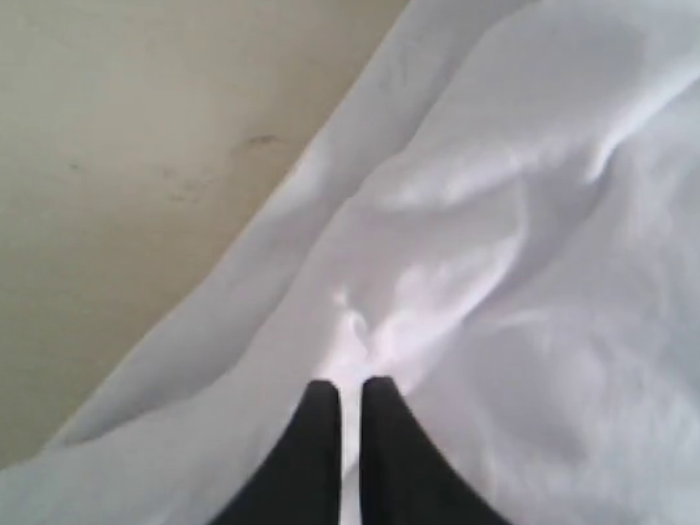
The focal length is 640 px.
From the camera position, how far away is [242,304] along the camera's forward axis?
21.3 centimetres

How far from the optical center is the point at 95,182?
0.726 feet

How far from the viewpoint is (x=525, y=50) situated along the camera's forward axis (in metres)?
0.193

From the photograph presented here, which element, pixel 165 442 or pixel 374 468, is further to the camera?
pixel 165 442

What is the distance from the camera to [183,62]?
0.226 m

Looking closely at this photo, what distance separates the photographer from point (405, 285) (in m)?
0.188

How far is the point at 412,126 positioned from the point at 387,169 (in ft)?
0.062

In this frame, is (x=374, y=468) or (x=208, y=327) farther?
(x=208, y=327)

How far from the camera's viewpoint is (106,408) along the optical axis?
0.209 metres

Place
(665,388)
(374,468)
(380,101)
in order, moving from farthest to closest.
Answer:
(380,101) → (665,388) → (374,468)

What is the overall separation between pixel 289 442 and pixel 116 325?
0.455 feet

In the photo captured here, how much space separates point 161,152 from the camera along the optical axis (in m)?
0.222

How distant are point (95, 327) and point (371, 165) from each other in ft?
0.346

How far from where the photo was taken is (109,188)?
0.221 metres

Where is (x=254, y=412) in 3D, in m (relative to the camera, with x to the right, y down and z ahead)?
(-0.029, 0.045, 0.195)

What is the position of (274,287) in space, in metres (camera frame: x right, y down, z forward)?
(-0.025, 0.008, 0.213)

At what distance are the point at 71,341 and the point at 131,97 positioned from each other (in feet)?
0.282

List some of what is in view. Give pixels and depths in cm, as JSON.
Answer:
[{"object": "white T-shirt", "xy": [560, 230], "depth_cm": 18.9}]
